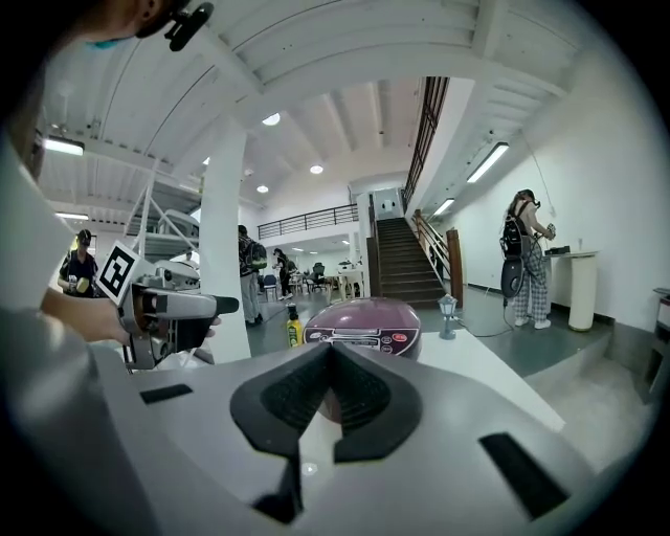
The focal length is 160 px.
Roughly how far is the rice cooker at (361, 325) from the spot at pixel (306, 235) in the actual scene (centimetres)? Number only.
753.1
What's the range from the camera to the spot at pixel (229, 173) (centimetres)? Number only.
114.4
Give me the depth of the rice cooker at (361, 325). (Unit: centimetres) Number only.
28.4
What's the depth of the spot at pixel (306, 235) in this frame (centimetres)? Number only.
751.4
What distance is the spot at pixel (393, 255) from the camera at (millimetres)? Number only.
4055
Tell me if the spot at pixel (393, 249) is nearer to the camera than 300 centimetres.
no
